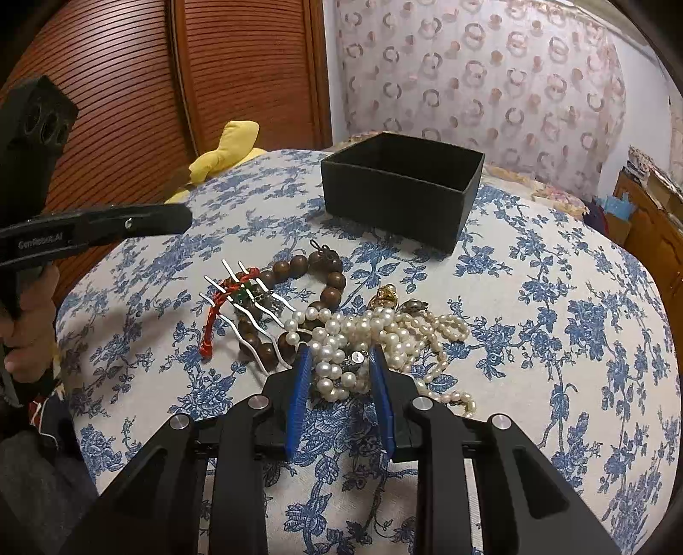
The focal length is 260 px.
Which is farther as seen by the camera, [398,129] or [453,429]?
[398,129]

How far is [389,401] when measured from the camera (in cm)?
8.0

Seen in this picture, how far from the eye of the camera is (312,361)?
0.420ft

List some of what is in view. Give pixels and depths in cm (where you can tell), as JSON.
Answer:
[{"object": "white pearl necklace", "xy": [363, 337]}, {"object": "brown wooden bead bracelet", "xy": [316, 273]}, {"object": "black open box", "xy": [401, 184], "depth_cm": 18.5}, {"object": "wooden wardrobe", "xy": [128, 86]}, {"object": "red cord bracelet", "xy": [216, 308]}]

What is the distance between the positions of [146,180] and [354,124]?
6.288 ft

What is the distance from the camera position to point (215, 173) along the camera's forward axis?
595 millimetres

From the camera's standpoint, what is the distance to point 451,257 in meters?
0.20

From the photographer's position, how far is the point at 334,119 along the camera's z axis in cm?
200.2

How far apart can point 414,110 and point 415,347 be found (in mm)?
2161

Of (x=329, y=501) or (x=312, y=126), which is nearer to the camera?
(x=329, y=501)

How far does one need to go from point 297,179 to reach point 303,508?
34.8 cm

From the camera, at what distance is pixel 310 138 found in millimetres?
1221

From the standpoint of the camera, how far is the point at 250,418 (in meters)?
0.07

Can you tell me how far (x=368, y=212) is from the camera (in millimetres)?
224

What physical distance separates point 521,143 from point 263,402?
2.18 meters

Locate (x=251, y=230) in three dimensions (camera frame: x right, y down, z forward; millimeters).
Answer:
(-88, -57, 247)

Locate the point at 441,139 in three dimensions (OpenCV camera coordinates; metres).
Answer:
(0.799, -1.168, 1.729)

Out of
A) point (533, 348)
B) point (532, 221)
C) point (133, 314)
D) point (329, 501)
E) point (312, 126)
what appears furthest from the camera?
point (312, 126)
